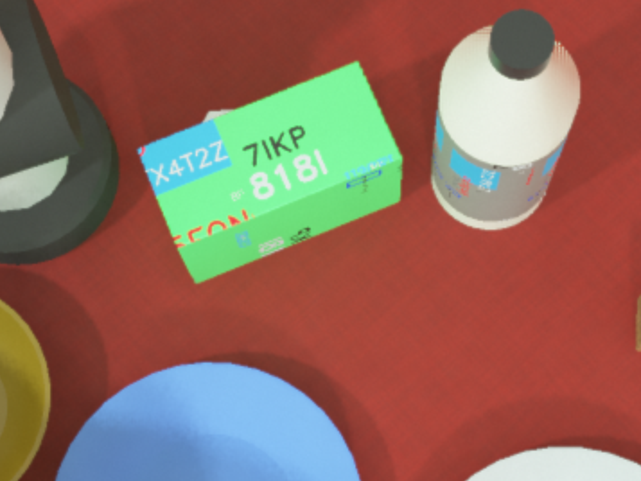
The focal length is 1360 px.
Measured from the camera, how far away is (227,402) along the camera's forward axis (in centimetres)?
76.6

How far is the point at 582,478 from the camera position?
74.4 cm

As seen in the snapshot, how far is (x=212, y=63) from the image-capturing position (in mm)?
838

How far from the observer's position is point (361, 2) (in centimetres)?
84.6
